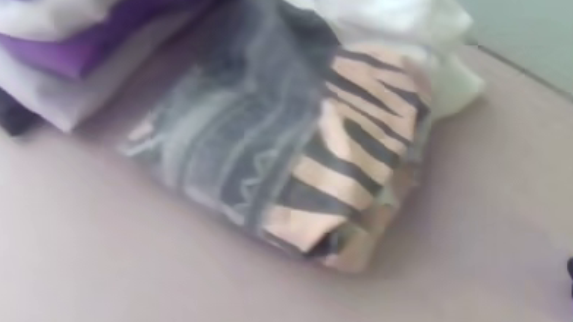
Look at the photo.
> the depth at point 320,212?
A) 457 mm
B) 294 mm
B
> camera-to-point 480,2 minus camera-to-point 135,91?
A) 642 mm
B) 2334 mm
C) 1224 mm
C
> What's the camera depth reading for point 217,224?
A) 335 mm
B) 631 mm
A
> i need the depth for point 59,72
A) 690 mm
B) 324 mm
B
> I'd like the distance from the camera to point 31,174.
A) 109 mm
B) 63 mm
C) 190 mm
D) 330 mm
D
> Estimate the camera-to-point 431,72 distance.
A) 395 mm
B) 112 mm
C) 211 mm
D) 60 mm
A
